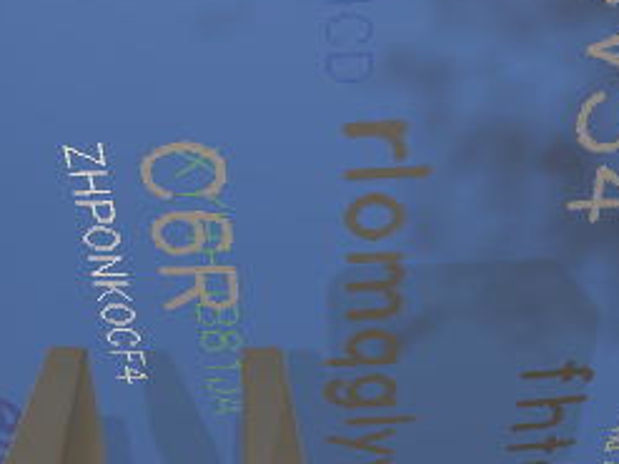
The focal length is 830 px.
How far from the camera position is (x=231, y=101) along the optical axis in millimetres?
106

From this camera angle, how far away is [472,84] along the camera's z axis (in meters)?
0.105

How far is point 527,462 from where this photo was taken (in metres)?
0.150

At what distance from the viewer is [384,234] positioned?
118mm
